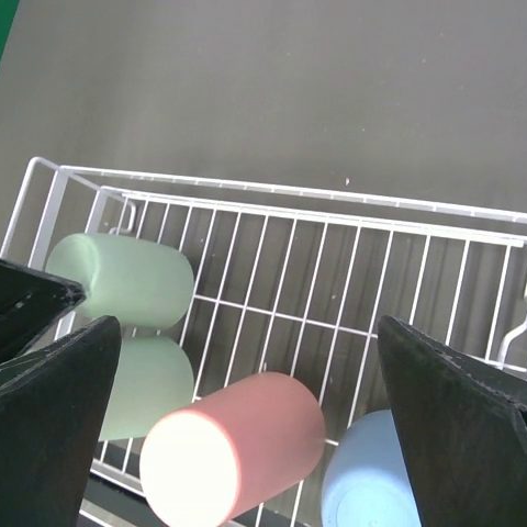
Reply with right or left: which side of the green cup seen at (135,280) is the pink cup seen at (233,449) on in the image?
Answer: right
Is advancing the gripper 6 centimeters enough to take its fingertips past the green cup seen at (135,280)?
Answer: no
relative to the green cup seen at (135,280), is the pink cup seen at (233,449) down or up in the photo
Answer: down
